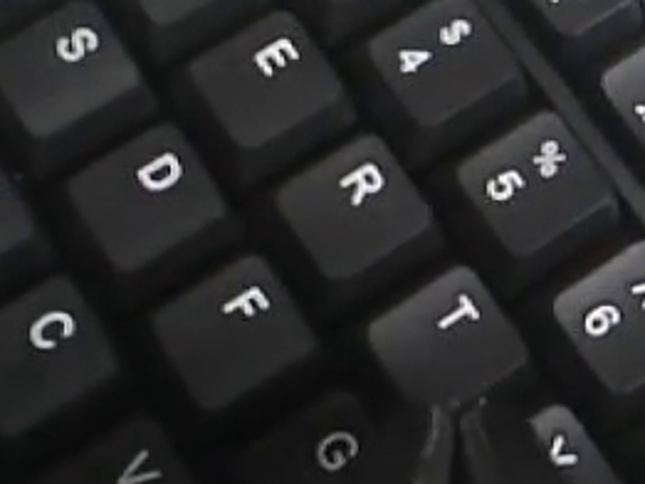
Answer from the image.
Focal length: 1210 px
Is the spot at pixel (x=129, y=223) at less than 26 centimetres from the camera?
yes
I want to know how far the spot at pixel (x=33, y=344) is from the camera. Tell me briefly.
13.7 centimetres.
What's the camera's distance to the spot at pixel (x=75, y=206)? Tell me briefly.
Somewhere near 14.1 centimetres.
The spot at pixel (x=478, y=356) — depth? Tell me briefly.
Somewhere near 13.2 centimetres.
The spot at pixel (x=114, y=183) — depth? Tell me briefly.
That's 14.1 centimetres.
